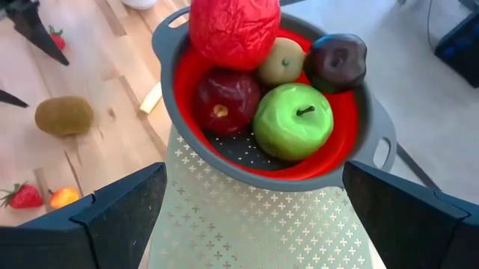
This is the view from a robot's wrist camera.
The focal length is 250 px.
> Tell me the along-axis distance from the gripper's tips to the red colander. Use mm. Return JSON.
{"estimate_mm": 130}
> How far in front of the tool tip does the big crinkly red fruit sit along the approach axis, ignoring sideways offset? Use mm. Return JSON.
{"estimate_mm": 103}
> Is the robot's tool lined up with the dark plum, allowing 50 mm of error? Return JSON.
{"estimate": false}
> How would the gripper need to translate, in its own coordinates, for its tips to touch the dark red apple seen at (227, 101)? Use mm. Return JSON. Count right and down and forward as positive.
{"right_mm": -21, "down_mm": -6, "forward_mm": 117}
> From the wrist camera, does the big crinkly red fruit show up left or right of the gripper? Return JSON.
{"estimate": "left"}
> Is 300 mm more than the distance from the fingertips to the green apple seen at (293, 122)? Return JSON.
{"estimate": true}
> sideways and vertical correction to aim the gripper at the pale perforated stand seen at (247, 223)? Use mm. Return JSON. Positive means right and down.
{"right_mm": -2, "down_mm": 111}
